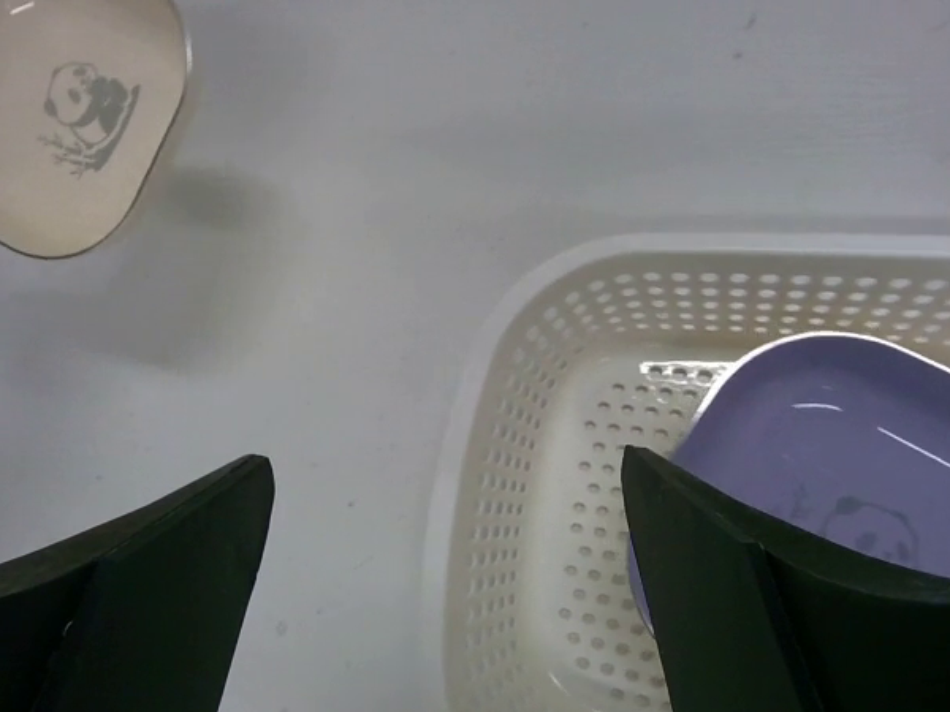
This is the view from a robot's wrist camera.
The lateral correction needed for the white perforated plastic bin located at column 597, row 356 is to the right.
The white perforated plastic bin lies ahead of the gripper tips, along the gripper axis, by fourteen centimetres.
